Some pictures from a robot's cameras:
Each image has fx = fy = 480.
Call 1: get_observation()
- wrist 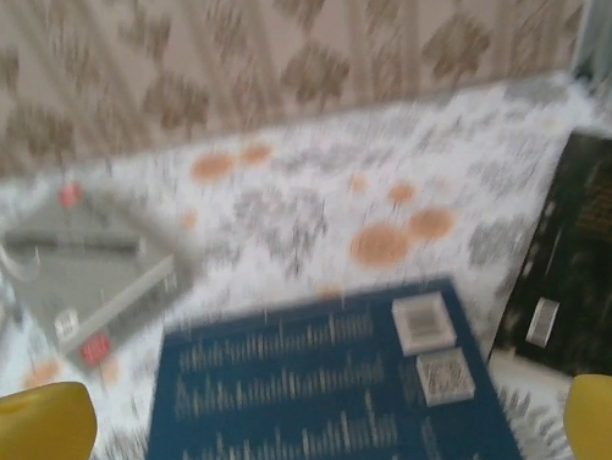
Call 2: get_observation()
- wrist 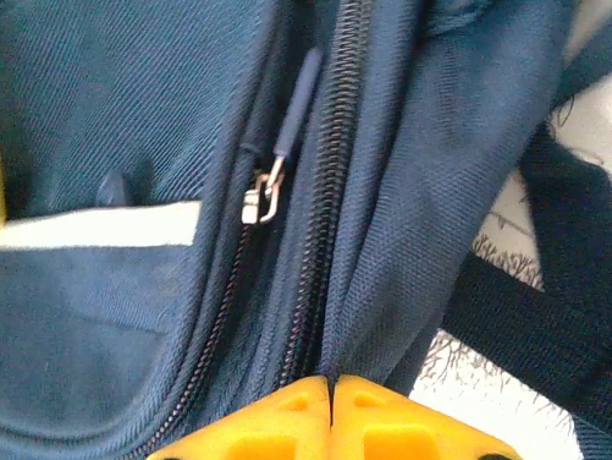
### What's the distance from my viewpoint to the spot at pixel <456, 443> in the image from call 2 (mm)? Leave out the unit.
66

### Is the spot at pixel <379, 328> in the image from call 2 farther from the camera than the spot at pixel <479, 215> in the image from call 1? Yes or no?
no

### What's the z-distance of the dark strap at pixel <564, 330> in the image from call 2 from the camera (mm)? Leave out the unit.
115

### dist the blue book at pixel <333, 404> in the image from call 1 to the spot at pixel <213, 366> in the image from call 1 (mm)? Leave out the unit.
75

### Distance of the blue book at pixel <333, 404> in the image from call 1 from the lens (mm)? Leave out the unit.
249

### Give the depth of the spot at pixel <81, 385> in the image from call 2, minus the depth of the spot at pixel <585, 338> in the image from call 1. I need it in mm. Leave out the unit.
-102

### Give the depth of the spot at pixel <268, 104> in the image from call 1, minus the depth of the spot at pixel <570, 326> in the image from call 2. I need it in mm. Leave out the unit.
365

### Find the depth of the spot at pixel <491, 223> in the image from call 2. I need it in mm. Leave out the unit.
138

